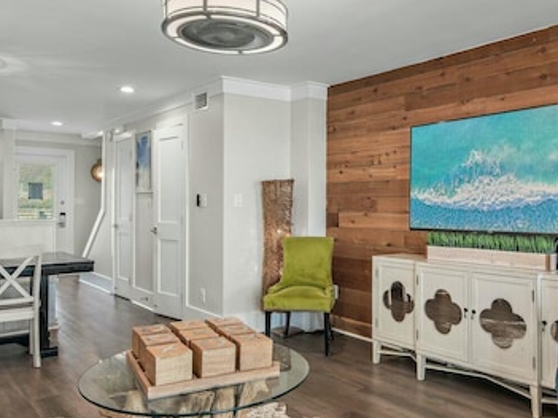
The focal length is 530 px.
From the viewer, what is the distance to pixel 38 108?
6926 mm

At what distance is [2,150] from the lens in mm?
7709

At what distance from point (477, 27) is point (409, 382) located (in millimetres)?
2532

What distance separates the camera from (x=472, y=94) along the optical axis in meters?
3.95

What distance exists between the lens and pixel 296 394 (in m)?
3.54

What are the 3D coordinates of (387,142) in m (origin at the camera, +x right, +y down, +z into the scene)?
(0.98, -0.60, 4.66)

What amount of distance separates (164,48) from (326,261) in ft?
7.40

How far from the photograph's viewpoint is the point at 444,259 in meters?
3.70

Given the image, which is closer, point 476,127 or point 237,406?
point 237,406

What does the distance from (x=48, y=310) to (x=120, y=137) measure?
3.06 metres

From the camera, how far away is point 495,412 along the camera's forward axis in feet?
10.4

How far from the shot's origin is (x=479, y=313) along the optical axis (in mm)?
3386

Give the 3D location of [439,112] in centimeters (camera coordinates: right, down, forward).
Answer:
(132, -80, 421)

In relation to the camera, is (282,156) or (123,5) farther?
(282,156)

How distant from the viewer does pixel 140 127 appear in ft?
22.5

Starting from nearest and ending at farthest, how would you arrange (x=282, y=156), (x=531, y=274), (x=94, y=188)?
(x=531, y=274) → (x=282, y=156) → (x=94, y=188)

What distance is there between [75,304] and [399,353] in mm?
4390

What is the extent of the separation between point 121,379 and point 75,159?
25.9 ft

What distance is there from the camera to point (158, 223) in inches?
251

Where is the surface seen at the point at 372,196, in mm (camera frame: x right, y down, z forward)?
(872, -120, 4795)

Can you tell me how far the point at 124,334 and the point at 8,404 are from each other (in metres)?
1.81

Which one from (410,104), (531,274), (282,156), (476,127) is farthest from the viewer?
(282,156)
